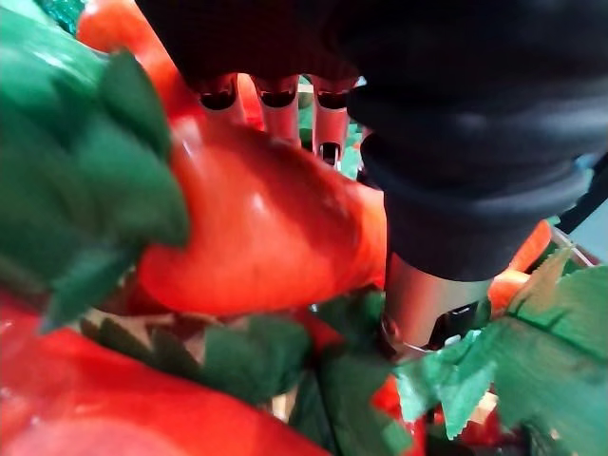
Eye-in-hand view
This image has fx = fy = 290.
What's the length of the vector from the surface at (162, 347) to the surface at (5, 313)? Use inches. It comes to 1.7 inches.
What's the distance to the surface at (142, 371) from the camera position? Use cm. 8.4 centimetres, roughly.
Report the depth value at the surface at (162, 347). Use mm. It's 93 millimetres away.
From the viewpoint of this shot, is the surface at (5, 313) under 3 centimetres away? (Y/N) N
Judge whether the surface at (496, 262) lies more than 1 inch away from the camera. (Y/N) Y
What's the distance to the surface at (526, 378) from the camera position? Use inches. Maybe 3.6 inches.
